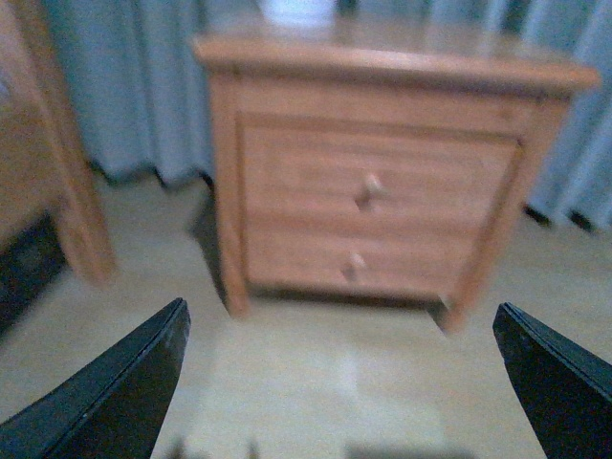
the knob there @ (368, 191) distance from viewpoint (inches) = 21
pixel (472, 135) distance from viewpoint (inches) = 19
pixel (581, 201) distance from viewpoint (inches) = 41
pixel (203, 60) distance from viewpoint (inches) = 17
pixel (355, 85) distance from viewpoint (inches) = 18
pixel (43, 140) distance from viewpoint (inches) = 22
